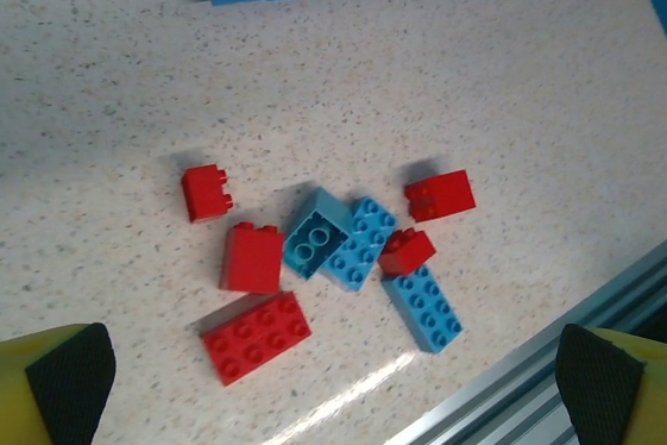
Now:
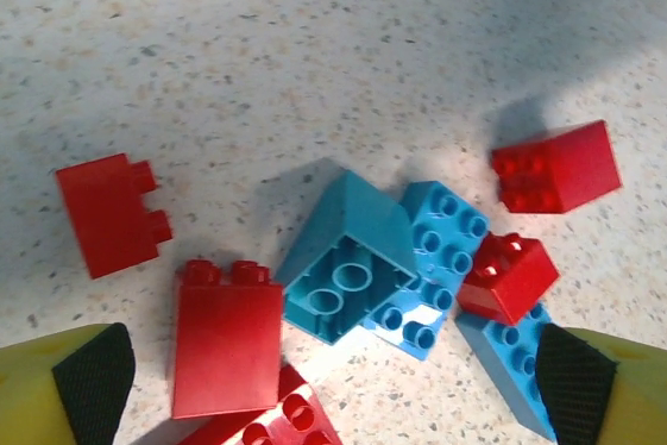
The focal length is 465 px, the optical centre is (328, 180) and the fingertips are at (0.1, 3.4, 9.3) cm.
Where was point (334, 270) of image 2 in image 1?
[310, 232]
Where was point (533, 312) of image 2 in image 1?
[422, 273]
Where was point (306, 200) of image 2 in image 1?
[297, 202]
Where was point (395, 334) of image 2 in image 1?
[341, 274]
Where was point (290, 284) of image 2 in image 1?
[287, 240]
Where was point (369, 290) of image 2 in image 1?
[327, 245]
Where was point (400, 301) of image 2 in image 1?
[344, 255]
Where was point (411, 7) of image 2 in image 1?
[360, 105]
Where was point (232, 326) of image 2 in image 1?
[258, 250]
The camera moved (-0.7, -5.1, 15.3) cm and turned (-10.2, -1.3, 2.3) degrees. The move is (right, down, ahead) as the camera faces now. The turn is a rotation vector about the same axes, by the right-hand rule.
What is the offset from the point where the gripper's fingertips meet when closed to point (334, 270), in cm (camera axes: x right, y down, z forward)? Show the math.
In image 1: (310, 232)
Lens distortion: small
Corrected for the turn = (310, 232) rotated by (10.2, 1.3, -2.3) degrees = (321, 149)
Shift in y = 149 - 270 = -121 px
Pixels from centre = 149 - 180 = -31 px
Depth = (focal length * move down - pixels from centre * move ahead) / shift = (465 * (-5.1) - (-31) * 15.3) / (-121) = (-2371.5 - (-474.3)) / (-121) = -1897.2 / (-121) = 15.7 cm
Right of the camera = (x - centre x) * depth / focal length = (334 - 328) * 15.7 / 465 = 0.2 cm
Down from the camera = (y - centre y) * depth / focal length = (270 - 180) * 15.7 / 465 = 3.0 cm
From the fingertips = (right, down, depth) - fingertips = (0.2, 3.0, 15.7) - (0.1, 3.4, 9.3) = (0.1, -0.4, 6.4) cm
Between the fingers? no
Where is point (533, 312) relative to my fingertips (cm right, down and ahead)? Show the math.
In image 1: (422, 273)
Lens distortion: small
Corrected for the turn = (422, 273) rotated by (10.2, 1.3, -2.3) degrees = (433, 185)
Shift in y = 185 - 312 = -127 px
Pixels from centre = 185 - 180 = 5 px
Depth = (focal length * move down - pixels from centre * move ahead) / shift = (465 * (-5.1) - 5 * 15.3) / (-127) = (-2371.5 - 76.5) / (-127) = -2448 / (-127) = 19.3 cm
Right of the camera = (x - centre x) * depth / focal length = (533 - 328) * 19.3 / 465 = 8.5 cm
Down from the camera = (y - centre y) * depth / focal length = (312 - 180) * 19.3 / 465 = 5.5 cm
From the fingertips = (right, down, depth) - fingertips = (8.5, 5.5, 19.3) - (0.1, 3.4, 9.3) = (8.4, 2.1, 10.0) cm
Between the fingers? no
